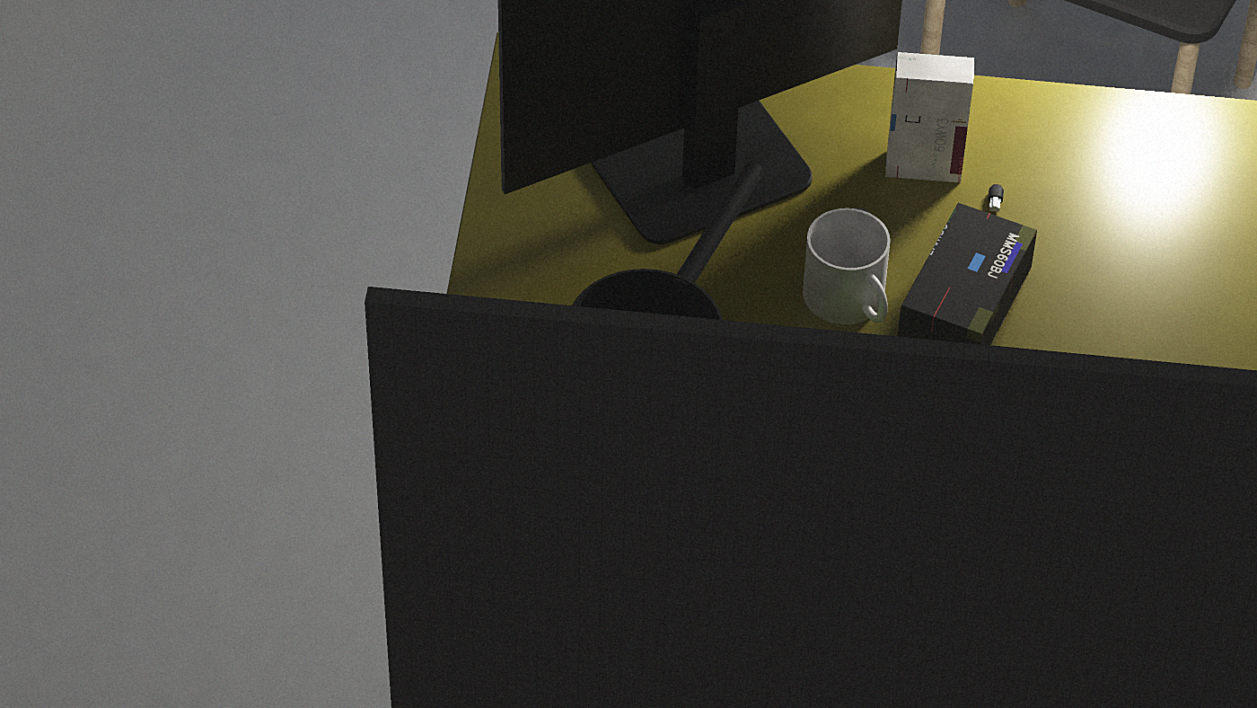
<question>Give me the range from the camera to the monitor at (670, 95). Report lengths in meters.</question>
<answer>3.91 meters.</answer>
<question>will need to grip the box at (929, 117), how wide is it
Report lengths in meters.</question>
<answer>0.09 meters.</answer>
